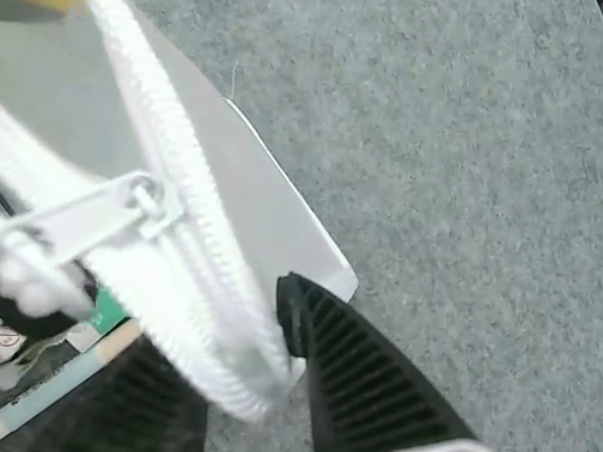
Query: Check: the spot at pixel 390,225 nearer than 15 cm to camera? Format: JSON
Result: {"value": false}
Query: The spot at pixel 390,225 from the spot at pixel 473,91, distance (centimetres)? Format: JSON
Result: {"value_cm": 11.2}
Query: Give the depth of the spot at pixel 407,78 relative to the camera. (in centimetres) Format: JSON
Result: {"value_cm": 34.7}
